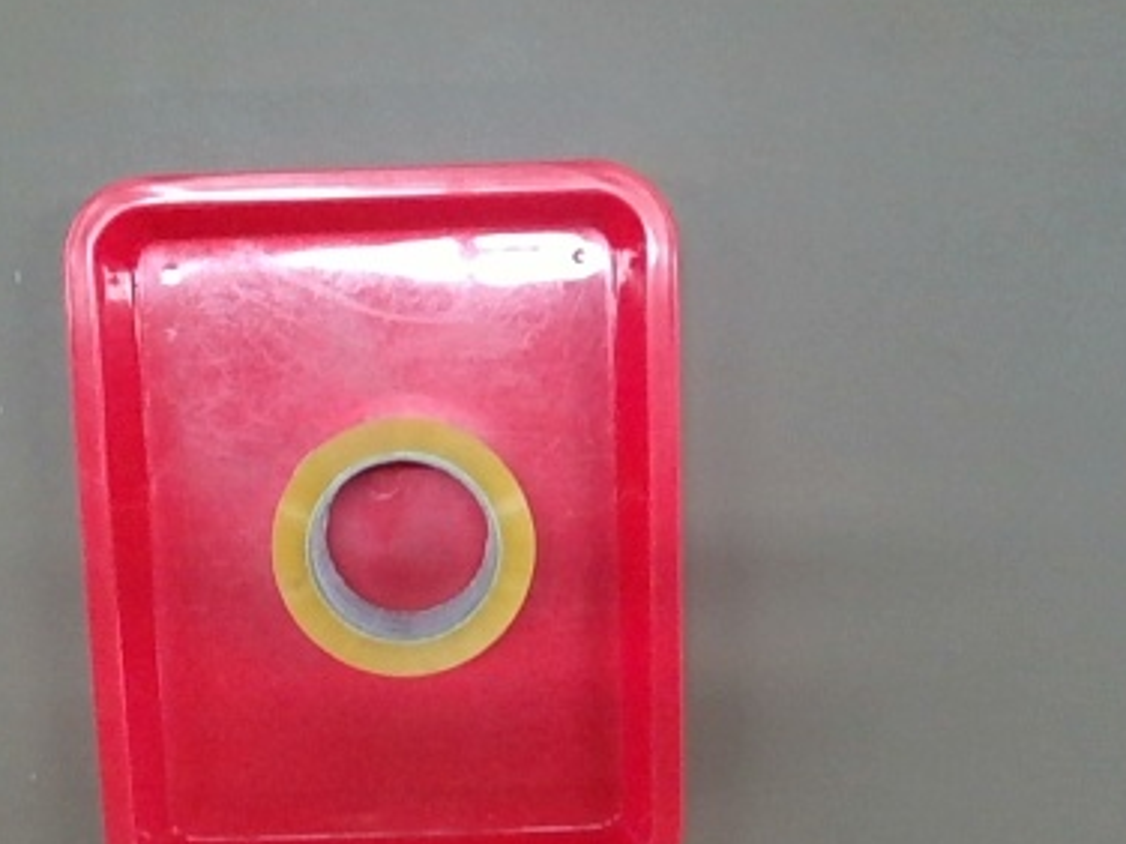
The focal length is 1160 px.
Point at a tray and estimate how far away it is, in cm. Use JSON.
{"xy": [196, 743], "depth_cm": 55.2}
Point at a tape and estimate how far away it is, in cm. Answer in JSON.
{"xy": [507, 552], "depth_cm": 49.5}
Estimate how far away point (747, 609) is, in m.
0.55
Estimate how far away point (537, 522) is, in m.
0.54
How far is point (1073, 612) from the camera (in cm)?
54.6
